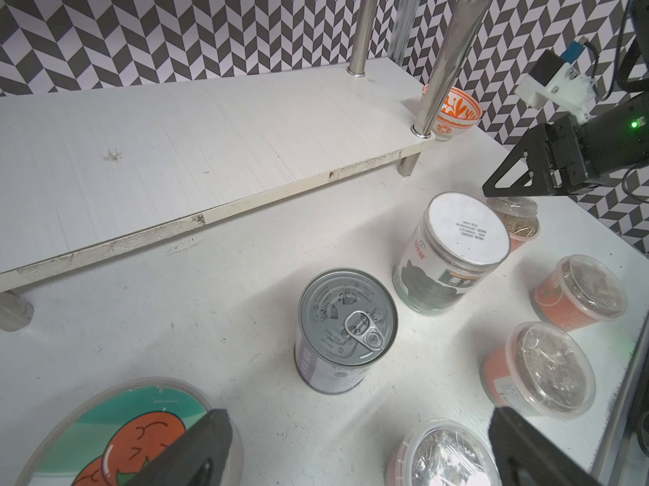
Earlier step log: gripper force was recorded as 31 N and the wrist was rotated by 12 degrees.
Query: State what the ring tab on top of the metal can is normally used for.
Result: Pulling the can open
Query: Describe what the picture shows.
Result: A white table holds a pull-tab can, several clear-lidded containers and a round item with a cartoon picture, next to a raised white shelf, with a black robot gripper at the right and a zigzag-patterned backdrop.
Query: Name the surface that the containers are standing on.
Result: A white tabletop
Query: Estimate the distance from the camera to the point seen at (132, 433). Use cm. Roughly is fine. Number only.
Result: 14
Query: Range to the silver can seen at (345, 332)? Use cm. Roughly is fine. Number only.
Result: 19
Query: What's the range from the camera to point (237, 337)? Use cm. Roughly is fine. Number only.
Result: 25
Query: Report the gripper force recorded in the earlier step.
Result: 31 N
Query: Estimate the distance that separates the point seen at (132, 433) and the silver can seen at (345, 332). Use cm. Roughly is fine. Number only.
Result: 12
